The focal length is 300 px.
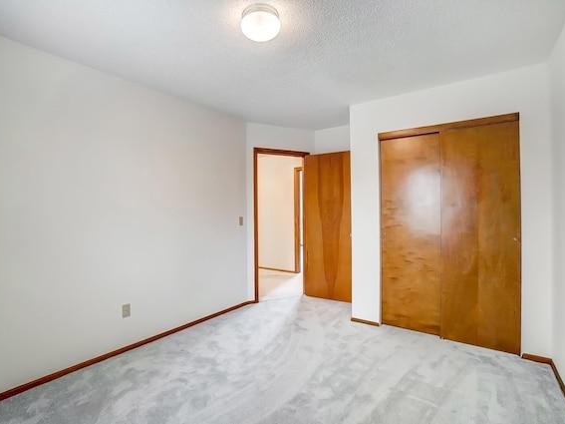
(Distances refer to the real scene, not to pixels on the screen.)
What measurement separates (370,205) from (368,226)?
237 mm

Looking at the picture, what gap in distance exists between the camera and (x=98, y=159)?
2439 millimetres

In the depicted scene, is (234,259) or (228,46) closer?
(228,46)

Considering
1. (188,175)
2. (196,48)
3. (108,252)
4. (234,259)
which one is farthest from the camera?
(234,259)

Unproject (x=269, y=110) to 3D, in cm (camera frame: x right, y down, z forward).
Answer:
(-15, -119, 348)

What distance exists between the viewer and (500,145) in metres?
2.58

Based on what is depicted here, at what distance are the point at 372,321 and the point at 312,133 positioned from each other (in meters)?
2.73

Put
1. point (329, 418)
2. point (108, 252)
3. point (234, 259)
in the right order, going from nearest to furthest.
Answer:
point (329, 418) < point (108, 252) < point (234, 259)

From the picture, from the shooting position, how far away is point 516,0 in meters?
1.66

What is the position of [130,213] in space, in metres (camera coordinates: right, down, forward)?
(-1.38, 0.02, 2.67)

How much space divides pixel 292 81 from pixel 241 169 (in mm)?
1525

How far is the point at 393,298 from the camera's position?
10.3 ft

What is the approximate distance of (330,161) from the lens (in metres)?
4.07

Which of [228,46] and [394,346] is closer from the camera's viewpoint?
[228,46]

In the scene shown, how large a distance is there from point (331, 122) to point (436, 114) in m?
1.46

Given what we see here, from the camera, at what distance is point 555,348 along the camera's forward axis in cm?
229

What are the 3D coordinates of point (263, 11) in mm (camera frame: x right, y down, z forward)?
(-104, -1096, 1630)

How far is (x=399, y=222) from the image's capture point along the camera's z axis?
3.11 metres

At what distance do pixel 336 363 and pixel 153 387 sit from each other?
136cm

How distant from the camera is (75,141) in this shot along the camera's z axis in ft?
7.54

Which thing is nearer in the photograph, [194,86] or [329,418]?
[329,418]

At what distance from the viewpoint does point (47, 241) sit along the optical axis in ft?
7.02

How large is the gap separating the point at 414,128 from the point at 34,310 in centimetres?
352
